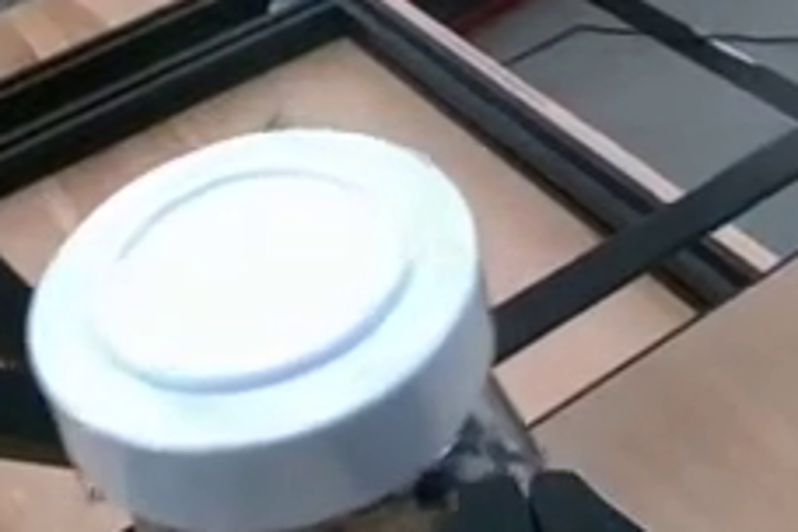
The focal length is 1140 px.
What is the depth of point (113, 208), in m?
0.12
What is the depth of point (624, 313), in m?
0.45
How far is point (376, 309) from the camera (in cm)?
10.4
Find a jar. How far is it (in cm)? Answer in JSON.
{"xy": [264, 316], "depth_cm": 10.5}
